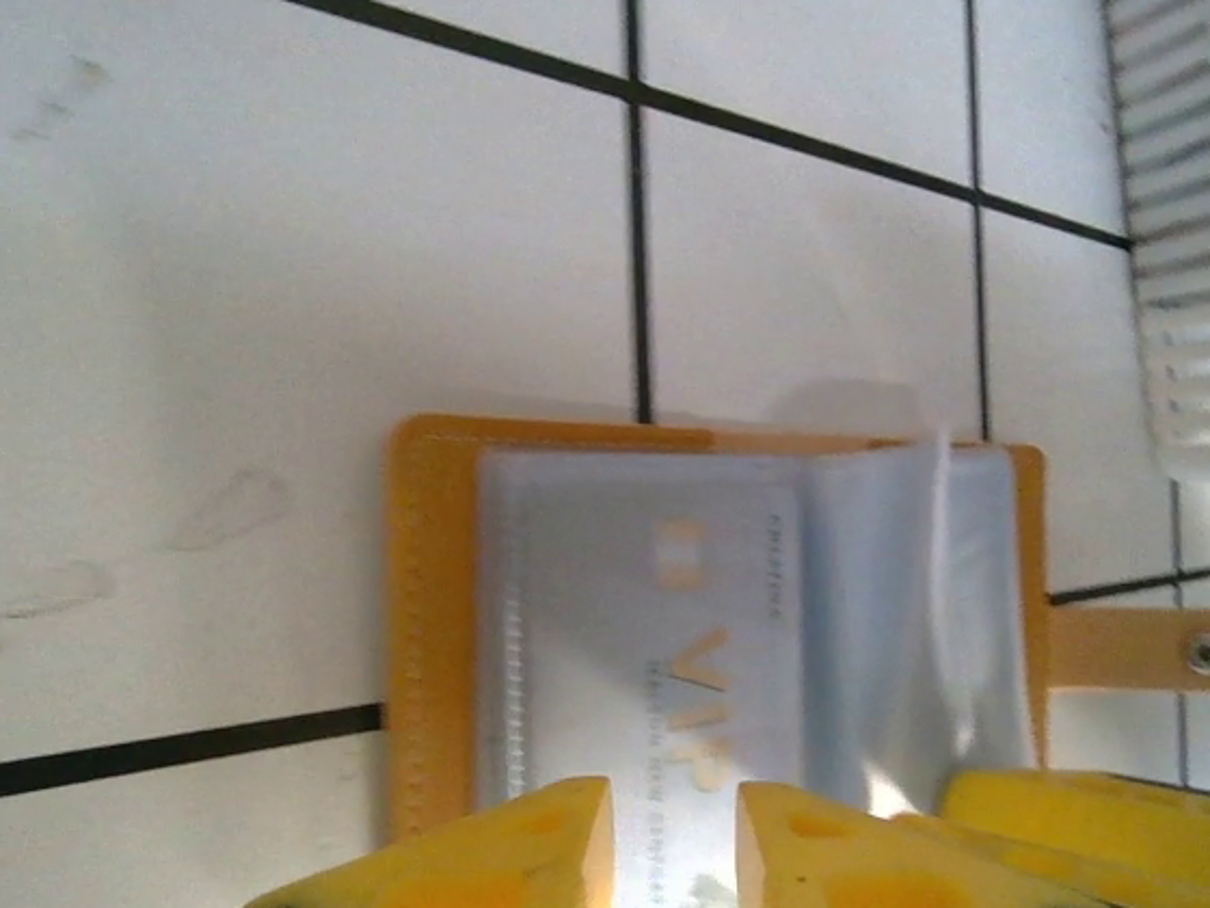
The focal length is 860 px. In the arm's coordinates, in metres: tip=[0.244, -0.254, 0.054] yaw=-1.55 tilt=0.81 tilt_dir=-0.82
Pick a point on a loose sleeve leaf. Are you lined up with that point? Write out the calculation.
Loose sleeve leaf: pixel (934, 571)
Going straight down, the gripper lands at: (515, 758)
Error right in the picture ≈ 0.096 m
Error up in the picture ≈ 0.025 m
Picture right, in the arm's axes = (cos(yaw), sin(yaw)) = (cos(-1.55), sin(-1.55)) = (0.021, -1.000)
Picture up, in the arm's axes = (-sin(yaw), cos(yaw)) = (1.000, 0.021)
Move = error right × picture right + error up × picture up = 0.096 × (0.021, -1.000) + 0.025 × (1.000, 0.021) = (0.027, -0.095) m
Target = tip + move = (0.244, -0.254) + (0.027, -0.095) = (0.271, -0.349) m
Distance to move = √(0.027² + (-0.095)²) = 0.099 m
Lined up (within 0.02 m)? 0.099 ≥ 0.02, so no
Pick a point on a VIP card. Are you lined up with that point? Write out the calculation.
VIP card: pixel (642, 634)
Going straight down, the gripper lands at: (515, 758)
Error right in the picture ≈ 0.022 m
Error up in the picture ≈ 0.017 m
Picture right, in the arm's axes = (cos(yaw), sin(yaw)) = (cos(-1.55), sin(-1.55)) = (0.021, -1.000)
Picture up, in the arm's axes = (-sin(yaw), cos(yaw)) = (1.000, 0.021)
Move = error right × picture right + error up × picture up = 0.022 × (0.021, -1.000) + 0.017 × (1.000, 0.021) = (0.017, -0.022) m
Target = tip + move = (0.244, -0.254) + (0.017, -0.022) = (0.261, -0.276) m
Distance to move = √(0.017² + (-0.022)²) = 0.028 m
Lined up (within 0.02 m)? 0.028 ≥ 0.02, so no
